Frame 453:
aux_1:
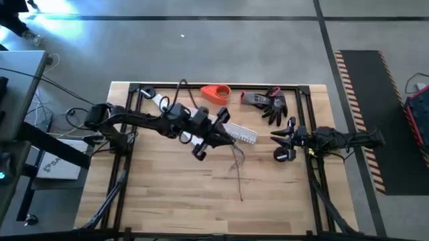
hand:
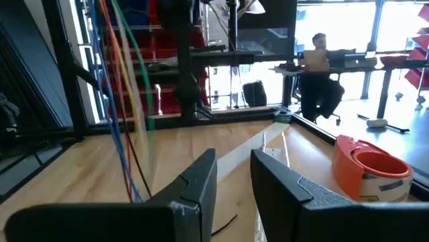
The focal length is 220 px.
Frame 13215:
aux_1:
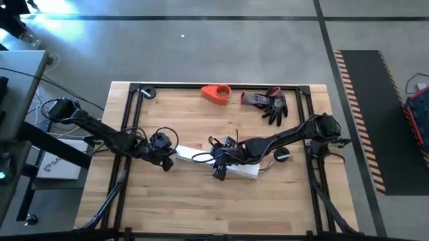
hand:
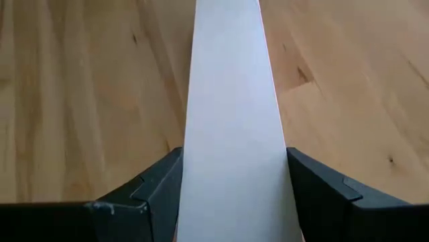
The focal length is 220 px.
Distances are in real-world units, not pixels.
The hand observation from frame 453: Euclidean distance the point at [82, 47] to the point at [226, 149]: 56.2 cm
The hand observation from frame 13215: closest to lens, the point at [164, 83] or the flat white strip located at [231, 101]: The flat white strip located at [231, 101]
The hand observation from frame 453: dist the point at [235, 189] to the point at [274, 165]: 32.4 cm
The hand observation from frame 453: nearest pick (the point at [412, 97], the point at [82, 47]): The point at [82, 47]
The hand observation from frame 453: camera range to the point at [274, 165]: 8.3 cm
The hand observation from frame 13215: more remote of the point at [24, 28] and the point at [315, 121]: The point at [24, 28]
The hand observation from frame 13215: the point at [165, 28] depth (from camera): 23.8 cm
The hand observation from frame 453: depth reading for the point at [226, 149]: 53.6 cm
